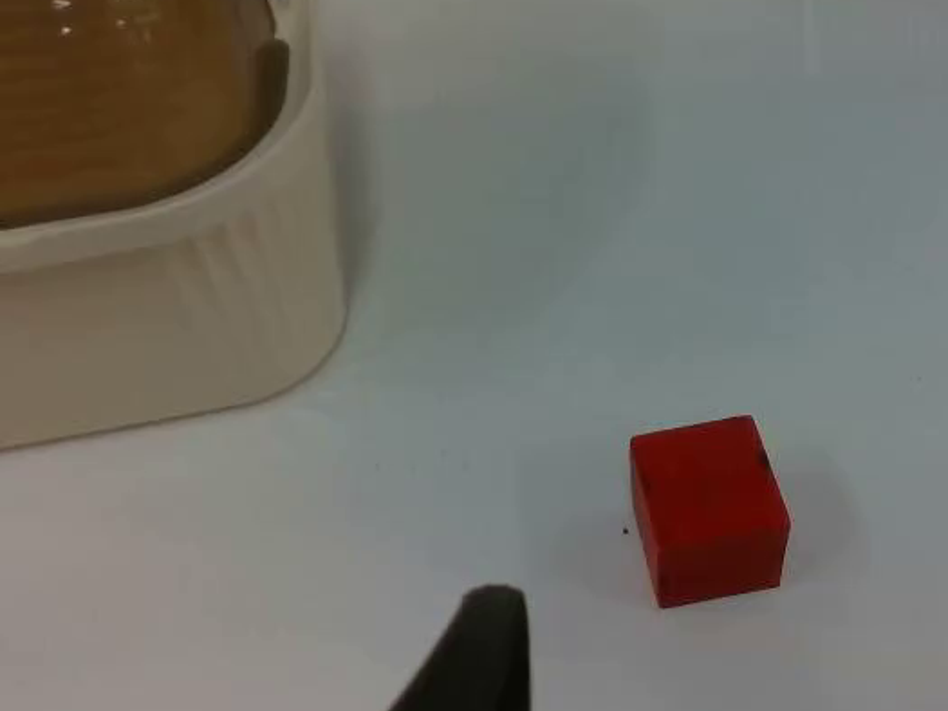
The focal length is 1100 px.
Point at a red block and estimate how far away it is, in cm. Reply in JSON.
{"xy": [708, 509], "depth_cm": 39.8}
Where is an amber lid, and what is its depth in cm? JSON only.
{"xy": [109, 64], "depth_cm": 39.5}
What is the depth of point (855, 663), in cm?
40.8
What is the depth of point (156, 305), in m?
0.438
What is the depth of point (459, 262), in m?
0.555
